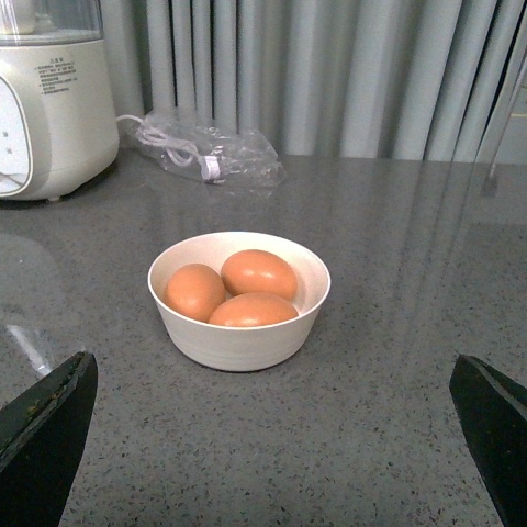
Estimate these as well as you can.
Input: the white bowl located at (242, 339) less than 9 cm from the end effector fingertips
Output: No
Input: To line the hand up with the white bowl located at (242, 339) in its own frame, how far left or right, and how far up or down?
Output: Left: 0.2 cm / down: 8.6 cm
